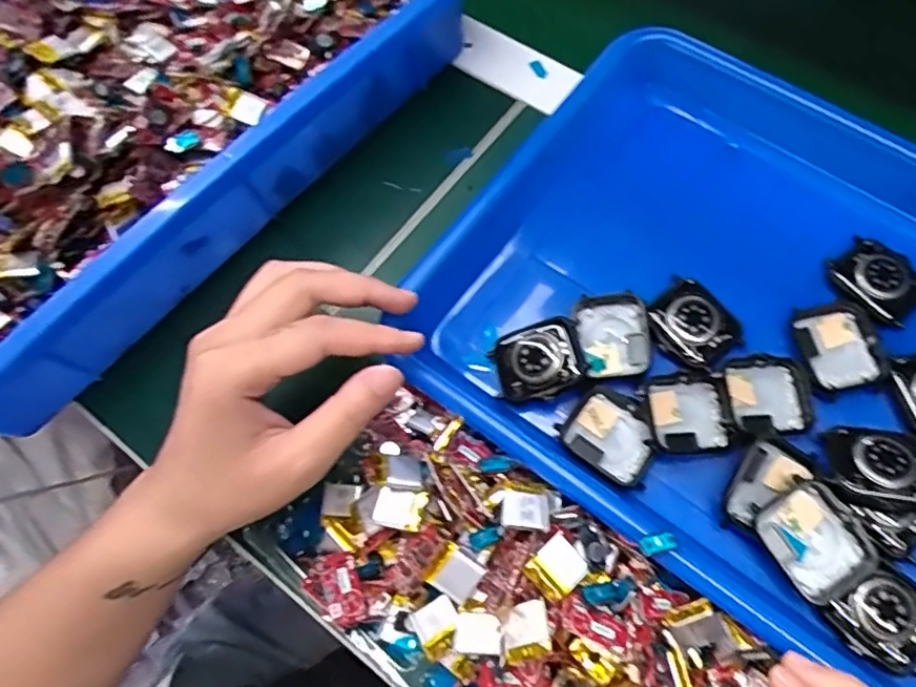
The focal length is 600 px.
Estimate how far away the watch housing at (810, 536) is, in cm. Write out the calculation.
Opposite edges: (782, 495), (850, 589)
Real size ≈ 4.8 cm
Size in pixels = √((850 − 782)² + (589 − 495)²) = 116 px
Distance = focal length × real size ÷ size in pixels = 600 × 4.8 ÷ 116 = 24.8 cm
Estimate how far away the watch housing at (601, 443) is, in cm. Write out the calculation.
Opposite edges: (574, 408), (649, 462)
Real size ≈ 4.2 cm
Size in pixels = √((649 − 574)² + (462 − 408)²) = 92 px
Distance = focal length × real size ÷ size in pixels = 600 × 4.2 ÷ 92 = 27.4 cm
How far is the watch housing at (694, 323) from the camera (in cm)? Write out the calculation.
Opposite edges: (659, 295), (721, 358)
Real size ≈ 4.3 cm
Size in pixels = √((721 − 659)² + (358 − 295)²) = 88 px
Distance = focal length × real size ÷ size in pixels = 600 × 4.3 ÷ 88 = 29.3 cm
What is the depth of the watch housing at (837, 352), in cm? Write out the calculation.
Opposite edges: (825, 304), (847, 390)
Real size ≈ 4.2 cm
Size in pixels = √((847 − 825)² + (390 − 304)²) = 89 px
Distance = focal length × real size ÷ size in pixels = 600 × 4.2 ÷ 89 = 28.3 cm
